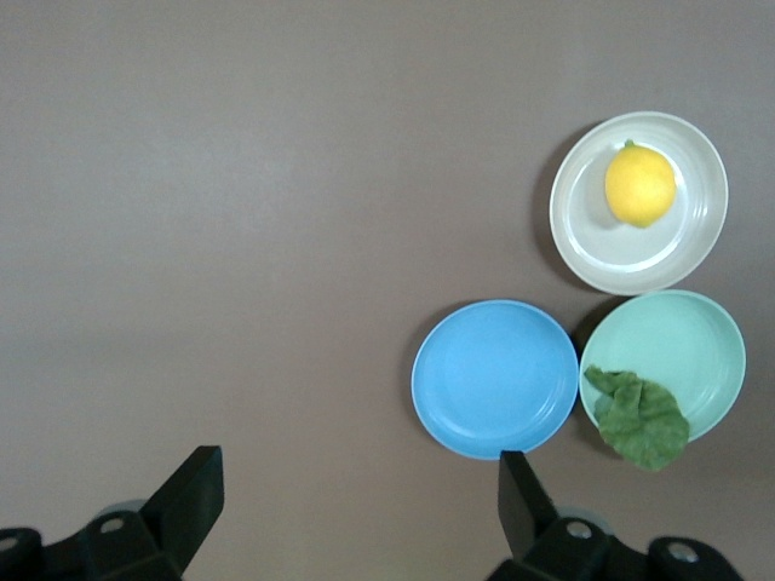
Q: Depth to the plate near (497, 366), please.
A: 56.8 centimeters
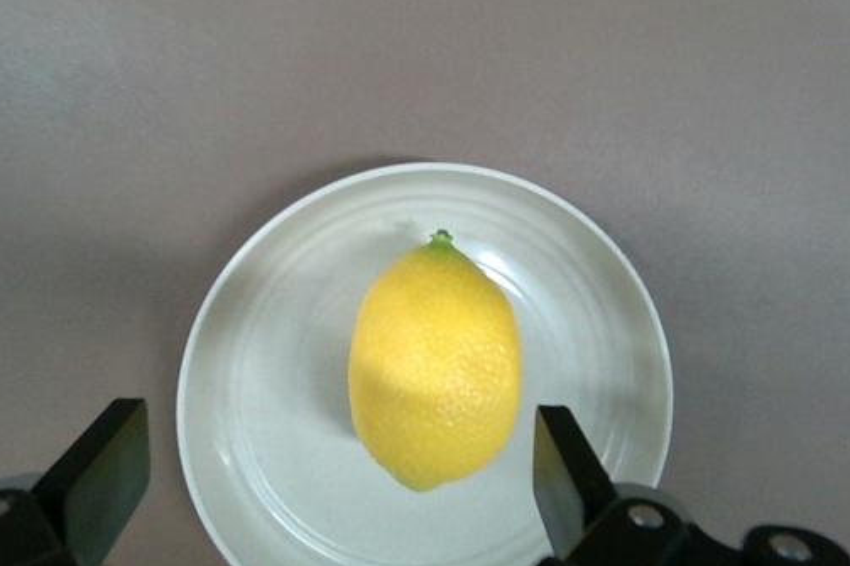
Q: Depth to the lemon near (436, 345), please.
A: 21.9 centimeters
